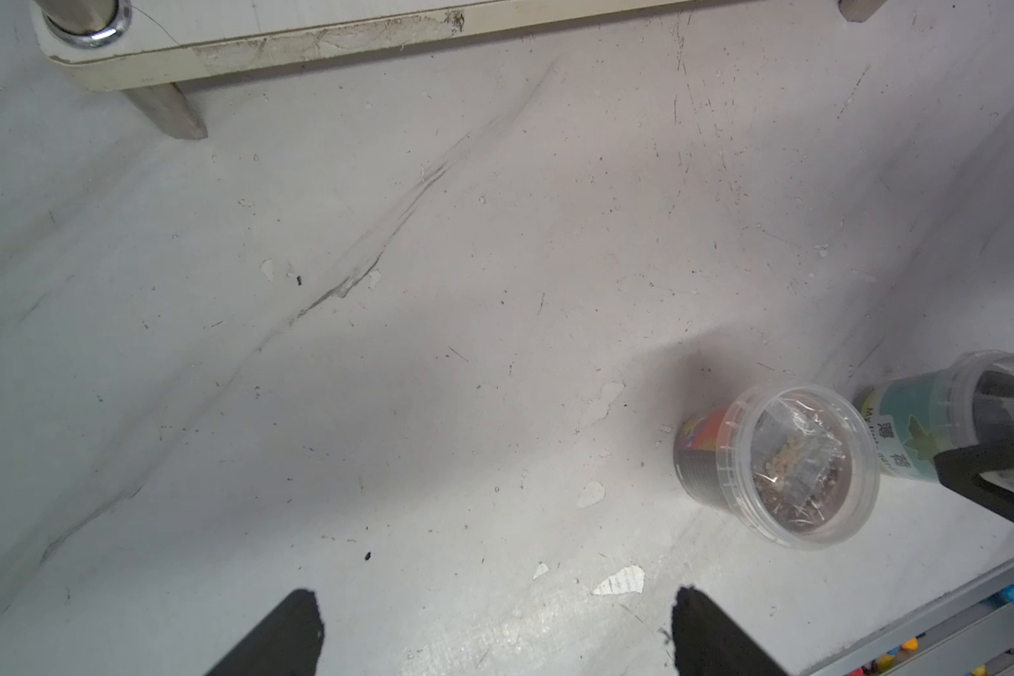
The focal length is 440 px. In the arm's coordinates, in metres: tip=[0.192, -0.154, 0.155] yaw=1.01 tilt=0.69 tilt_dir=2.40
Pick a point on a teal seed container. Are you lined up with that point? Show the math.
Teal seed container: pixel (929, 422)
Where the gripper would land if it went straight down: (463, 526)
Offset right in the image ≈ 0.234 m
Offset up in the image ≈ 0.049 m
Image right, in the arm's axes = (cos(yaw), sin(yaw)) = (cos(1.01), sin(1.01)) = (0.532, 0.847)
Image up, in the arm's axes = (-sin(yaw), cos(yaw)) = (-0.847, 0.532)
Move = offset right × image right + offset up × image up = 0.234 × (0.532, 0.847) + 0.049 × (-0.847, 0.532) = (0.083, 0.224) m
New position = tip + move = (0.192, -0.154) + (0.083, 0.224) = (0.275, 0.070) m
Length of the move = √(0.083² + 0.224²) = 0.239 m
Lined up (within 0.02 m)? 0.239 ≥ 0.02, so no
